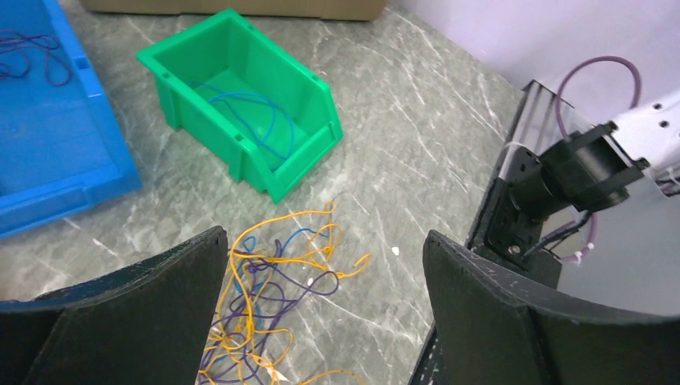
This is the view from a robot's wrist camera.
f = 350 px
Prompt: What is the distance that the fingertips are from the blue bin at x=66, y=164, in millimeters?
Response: 307

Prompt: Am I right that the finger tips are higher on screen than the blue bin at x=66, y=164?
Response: no

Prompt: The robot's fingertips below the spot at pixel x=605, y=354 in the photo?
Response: no

